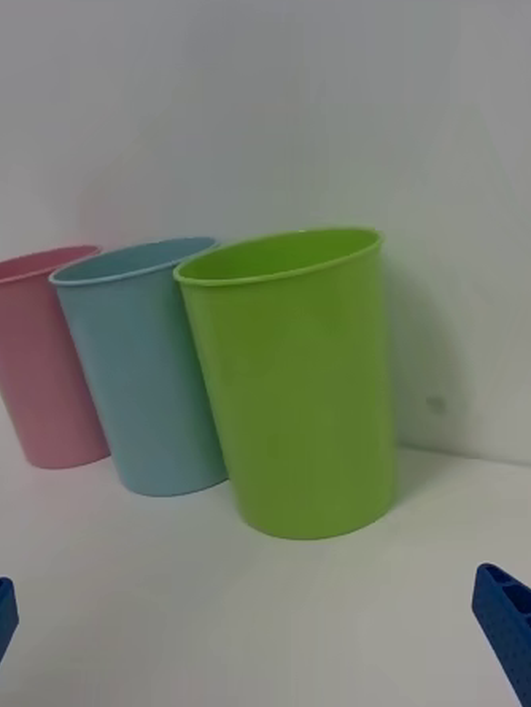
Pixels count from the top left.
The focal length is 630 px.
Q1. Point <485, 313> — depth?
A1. 0.528 m

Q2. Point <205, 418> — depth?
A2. 0.583 m

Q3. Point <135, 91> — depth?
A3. 0.645 m

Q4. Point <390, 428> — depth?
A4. 0.511 m

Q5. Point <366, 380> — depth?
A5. 0.473 m

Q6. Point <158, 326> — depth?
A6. 0.535 m

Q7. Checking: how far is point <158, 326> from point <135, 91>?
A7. 0.266 m

